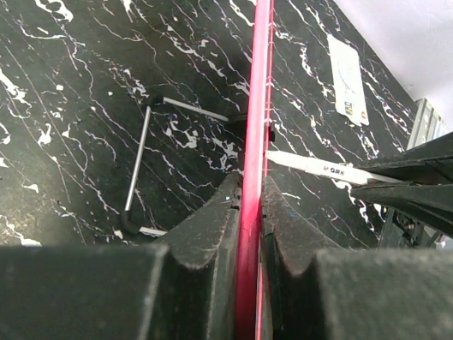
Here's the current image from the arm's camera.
Moving the thin metal rod seen at [167, 100] horizontally to reach the white marker seen at [321, 168]: right or left?
Options: left | right
right
Relative to the thin metal rod seen at [167, 100], is the white marker seen at [321, 168] farther from or closer to the camera?
Options: closer | farther
closer
For moving the white marker seen at [321, 168] to the thin metal rod seen at [167, 100], state the direction in the image: up or down.
Options: down | up
up
